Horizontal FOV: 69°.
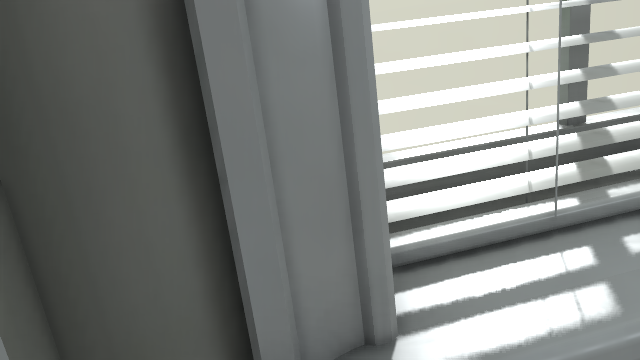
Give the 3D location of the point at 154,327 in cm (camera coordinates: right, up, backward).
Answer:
(-6.8, -6.1, -19.1)

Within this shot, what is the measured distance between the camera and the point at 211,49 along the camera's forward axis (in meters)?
0.15

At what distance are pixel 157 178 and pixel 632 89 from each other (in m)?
4.59

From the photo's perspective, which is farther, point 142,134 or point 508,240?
point 508,240

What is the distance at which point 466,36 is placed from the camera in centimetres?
338.4

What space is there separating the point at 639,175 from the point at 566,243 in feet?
0.48

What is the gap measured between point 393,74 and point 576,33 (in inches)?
120.70

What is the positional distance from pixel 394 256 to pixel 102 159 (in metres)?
0.16

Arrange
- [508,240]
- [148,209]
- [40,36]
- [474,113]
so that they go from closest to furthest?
[40,36] < [148,209] < [508,240] < [474,113]

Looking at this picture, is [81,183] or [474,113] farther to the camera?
[474,113]

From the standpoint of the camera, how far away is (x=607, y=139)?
286 mm

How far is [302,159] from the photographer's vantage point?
0.17m

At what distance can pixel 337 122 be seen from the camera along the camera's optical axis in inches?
7.05

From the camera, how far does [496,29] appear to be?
134.91 inches

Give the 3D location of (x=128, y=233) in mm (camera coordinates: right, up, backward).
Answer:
(-74, -21, -179)

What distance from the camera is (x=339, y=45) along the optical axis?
170 mm

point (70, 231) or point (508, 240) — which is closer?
point (70, 231)

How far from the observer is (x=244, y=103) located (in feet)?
0.52

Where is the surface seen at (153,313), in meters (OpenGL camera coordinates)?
(-0.068, -0.054, -0.189)

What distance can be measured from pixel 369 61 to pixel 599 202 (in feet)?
0.68

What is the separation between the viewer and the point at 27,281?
0.17 metres

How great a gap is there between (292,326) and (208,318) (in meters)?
0.04

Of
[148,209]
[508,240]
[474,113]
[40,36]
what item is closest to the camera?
[40,36]
